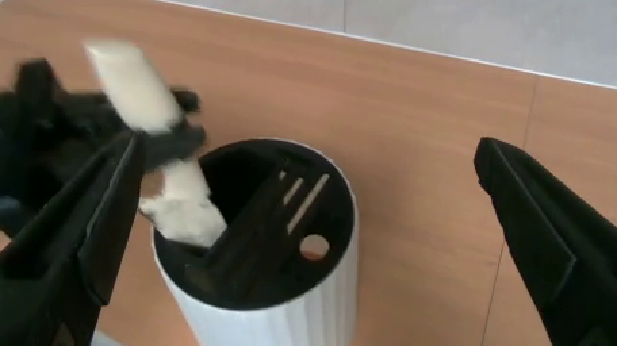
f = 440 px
Along the camera's viewing axis, point (35, 264) is 0.083 m out.
Measured point to point, point (352, 53) and point (35, 264) are 0.720 m apart.
Of point (379, 257) and point (177, 239), the shallower in depth is point (177, 239).
distance from point (272, 177) to point (379, 257) is roughly 0.219 m
